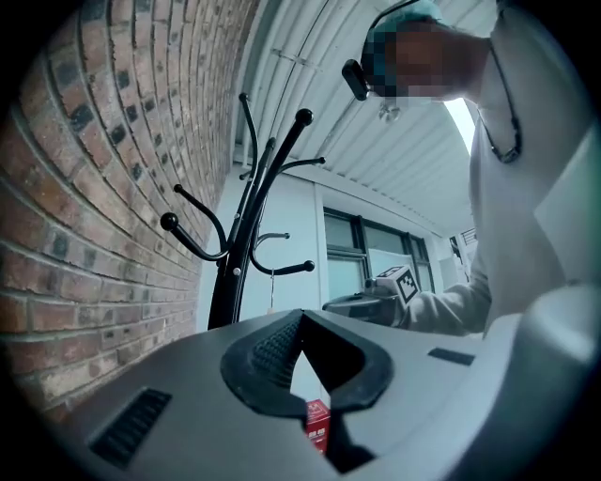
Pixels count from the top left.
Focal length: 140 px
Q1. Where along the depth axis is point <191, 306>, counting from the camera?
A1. around 78.1 cm

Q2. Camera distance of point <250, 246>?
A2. around 24.9 cm

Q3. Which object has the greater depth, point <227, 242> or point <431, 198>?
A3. point <431, 198>

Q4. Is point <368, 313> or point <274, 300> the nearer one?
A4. point <368, 313>

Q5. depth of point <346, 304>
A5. around 21.9 cm

